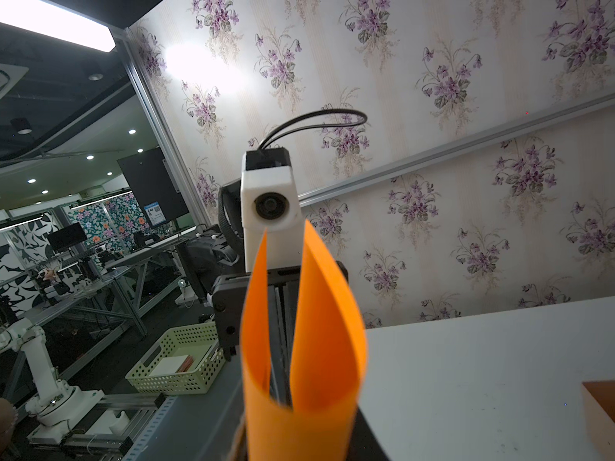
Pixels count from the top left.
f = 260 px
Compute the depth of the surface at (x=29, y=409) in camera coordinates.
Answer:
706 millimeters
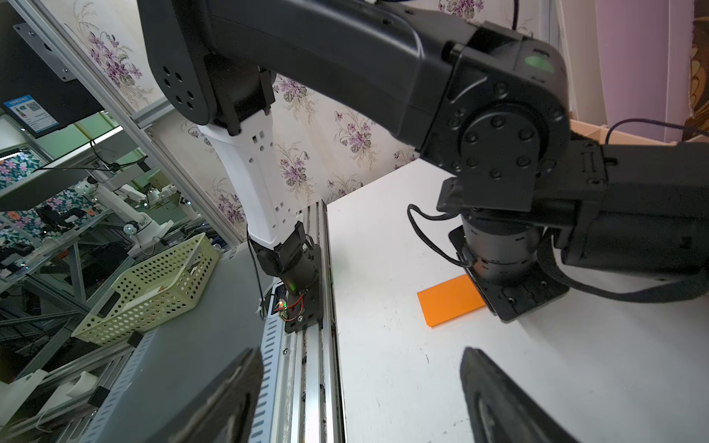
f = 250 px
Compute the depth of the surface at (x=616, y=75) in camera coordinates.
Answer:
309 millimeters
